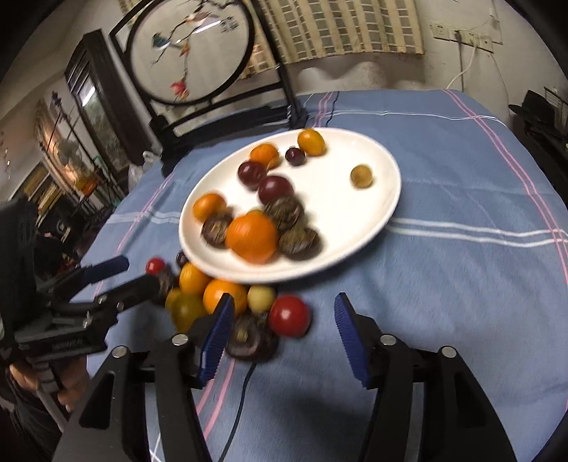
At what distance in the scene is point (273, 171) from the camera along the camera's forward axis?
299 millimetres

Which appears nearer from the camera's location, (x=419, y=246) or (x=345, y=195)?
(x=419, y=246)

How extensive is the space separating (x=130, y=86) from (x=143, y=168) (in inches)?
27.12

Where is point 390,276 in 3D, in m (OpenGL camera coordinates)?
(0.085, -0.028, -0.162)

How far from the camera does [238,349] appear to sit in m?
0.143

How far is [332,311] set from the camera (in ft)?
0.514

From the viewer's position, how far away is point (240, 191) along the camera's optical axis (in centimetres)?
28.9

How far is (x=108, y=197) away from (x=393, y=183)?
105.67 inches

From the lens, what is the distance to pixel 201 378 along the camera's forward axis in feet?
0.203

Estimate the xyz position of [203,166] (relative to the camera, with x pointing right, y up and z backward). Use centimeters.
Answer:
(-16.7, 15.5, -40.8)

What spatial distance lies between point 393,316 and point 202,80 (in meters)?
0.501

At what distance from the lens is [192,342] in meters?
0.075

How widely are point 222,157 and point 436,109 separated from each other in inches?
18.33

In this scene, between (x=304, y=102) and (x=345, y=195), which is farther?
(x=304, y=102)

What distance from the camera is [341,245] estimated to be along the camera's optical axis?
0.186m

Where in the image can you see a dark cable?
(242,395)

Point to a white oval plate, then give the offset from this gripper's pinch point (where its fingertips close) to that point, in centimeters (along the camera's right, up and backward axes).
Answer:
(355, 227), offset (6.3, 5.0, -6.6)

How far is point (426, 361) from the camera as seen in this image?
0.213ft

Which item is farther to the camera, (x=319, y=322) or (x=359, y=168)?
(x=359, y=168)
